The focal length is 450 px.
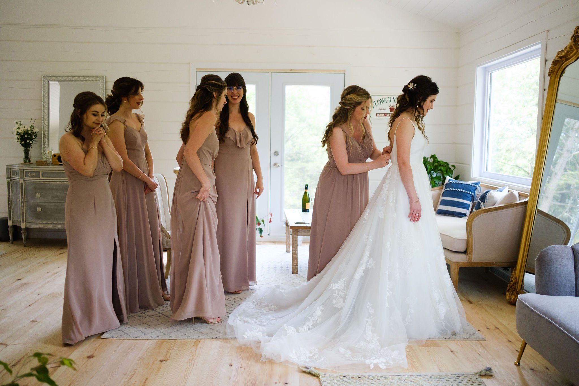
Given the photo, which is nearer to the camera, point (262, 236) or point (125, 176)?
point (125, 176)

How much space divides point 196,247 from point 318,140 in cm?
315

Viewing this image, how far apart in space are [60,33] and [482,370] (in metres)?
5.74

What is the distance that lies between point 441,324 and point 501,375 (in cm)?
54

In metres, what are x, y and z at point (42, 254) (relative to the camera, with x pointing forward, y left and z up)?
(5.03, 2.75, -0.69)

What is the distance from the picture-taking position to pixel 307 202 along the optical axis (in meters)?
5.09

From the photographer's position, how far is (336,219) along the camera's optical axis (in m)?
3.23

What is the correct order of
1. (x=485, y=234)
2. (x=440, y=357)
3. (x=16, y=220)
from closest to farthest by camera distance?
(x=440, y=357)
(x=485, y=234)
(x=16, y=220)

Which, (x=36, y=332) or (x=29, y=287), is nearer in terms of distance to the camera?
(x=36, y=332)

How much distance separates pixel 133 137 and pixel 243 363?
1744mm

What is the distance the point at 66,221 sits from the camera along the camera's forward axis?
2770mm

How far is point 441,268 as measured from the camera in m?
2.93

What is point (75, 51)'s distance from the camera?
5547 mm

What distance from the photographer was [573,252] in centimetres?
251

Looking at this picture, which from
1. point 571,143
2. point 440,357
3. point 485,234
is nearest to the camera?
point 440,357

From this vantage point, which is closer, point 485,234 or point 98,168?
point 98,168

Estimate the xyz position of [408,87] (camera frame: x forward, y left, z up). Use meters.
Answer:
(3.02, -0.80, 0.71)

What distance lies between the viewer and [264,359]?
8.38ft

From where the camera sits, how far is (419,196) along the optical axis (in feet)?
9.81

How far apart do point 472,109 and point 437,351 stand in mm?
3392

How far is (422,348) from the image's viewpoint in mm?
2742

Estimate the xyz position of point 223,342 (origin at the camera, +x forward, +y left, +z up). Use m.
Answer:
(2.81, 0.41, -0.93)

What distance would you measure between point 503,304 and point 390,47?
339 centimetres
